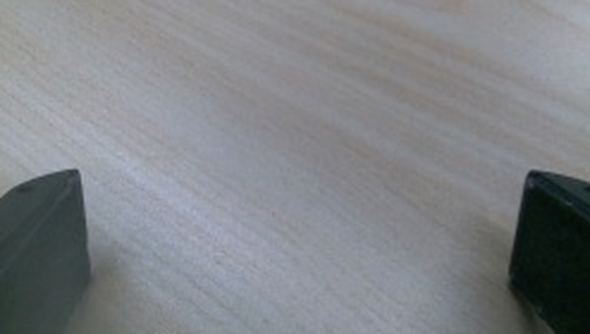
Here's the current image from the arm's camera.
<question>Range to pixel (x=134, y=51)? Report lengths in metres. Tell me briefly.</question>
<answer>Maybe 0.127 m.</answer>
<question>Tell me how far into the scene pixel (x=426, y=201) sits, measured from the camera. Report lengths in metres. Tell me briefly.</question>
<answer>Approximately 0.113 m.</answer>
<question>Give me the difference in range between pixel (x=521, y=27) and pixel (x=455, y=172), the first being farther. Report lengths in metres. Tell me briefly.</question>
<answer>Looks like 0.021 m.</answer>
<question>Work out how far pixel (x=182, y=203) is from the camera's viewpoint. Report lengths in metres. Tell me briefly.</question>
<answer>About 0.109 m from the camera.</answer>
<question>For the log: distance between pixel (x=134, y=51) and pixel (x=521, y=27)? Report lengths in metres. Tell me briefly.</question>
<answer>It's about 0.098 m.</answer>
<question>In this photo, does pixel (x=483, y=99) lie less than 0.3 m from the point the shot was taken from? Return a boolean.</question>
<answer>true</answer>
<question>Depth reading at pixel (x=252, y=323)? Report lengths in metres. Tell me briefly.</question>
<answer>Pixel (x=252, y=323) sits about 0.099 m away.</answer>
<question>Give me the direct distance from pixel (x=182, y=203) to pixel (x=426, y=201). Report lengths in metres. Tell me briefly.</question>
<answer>It's about 0.052 m.</answer>
